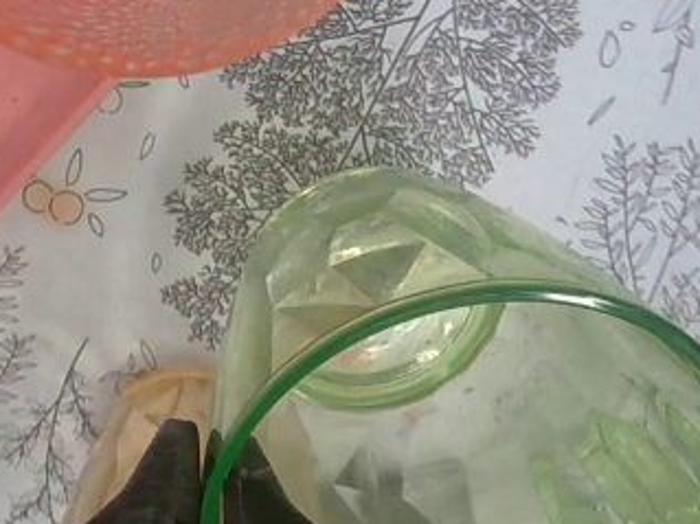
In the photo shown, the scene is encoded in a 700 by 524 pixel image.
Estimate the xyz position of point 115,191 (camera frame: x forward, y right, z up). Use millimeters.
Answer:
(224, -62, 19)

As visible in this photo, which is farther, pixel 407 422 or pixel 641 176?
pixel 641 176

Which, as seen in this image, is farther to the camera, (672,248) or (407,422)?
(672,248)

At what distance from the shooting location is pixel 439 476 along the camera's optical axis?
0.597 feet

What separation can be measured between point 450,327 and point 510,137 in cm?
6.5

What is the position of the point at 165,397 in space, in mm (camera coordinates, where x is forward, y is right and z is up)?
(246, -54, -40)

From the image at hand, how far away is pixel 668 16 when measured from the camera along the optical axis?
229 mm

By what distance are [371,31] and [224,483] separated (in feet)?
0.46

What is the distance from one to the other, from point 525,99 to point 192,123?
0.09m

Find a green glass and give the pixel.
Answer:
(477, 446)

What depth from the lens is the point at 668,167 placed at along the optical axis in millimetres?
246

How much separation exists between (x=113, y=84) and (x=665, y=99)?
0.14m

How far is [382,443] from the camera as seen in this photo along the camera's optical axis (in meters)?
0.19

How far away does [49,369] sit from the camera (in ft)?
0.80

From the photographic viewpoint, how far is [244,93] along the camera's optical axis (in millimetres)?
219

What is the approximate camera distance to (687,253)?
0.849 feet

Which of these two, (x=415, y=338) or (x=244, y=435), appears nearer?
(x=244, y=435)

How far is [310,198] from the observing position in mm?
229
